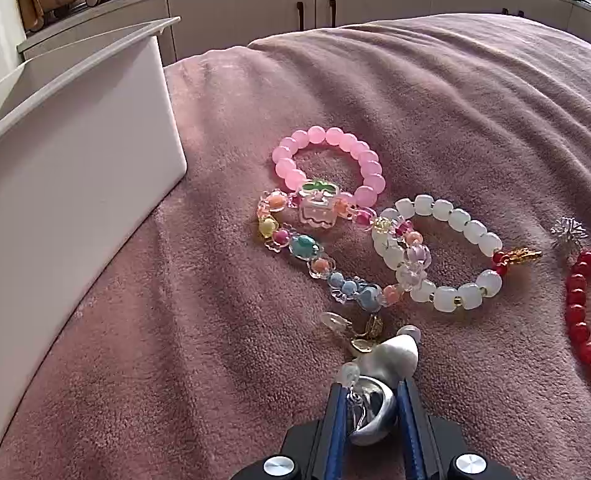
how far apart point (207, 22) and point (501, 322)
Answer in centimeters. Tell me briefly.
Answer:
90.0cm or so.
For this image, is the camera closer to point (237, 349) or not, when compared with point (142, 94)? Reply YES or NO.
Answer:
YES
Compute the norm of the vector from point (419, 73) to point (142, 94). Answer in centimeters. Answer in a sentence.
Answer:
It's about 21.7cm.
What is the distance between the camera and point (501, 322)? Answer in centimeters. Answer in a sentence.
Answer:
The depth is 13.2cm.
Depth of point (207, 22) from the viewer? Answer in centimeters. Answer in a sentence.
Answer:
I'd say 78.0cm.
Depth estimate for point (419, 73), please. Answer in centimeters. Tell me briefly.
Answer:
About 28.5cm from the camera.
If you measured straight from point (237, 349) to point (83, 170) with a ruler, what would you get? Answer in centimeters. Tell me briefly.
Answer:
10.9cm or so.
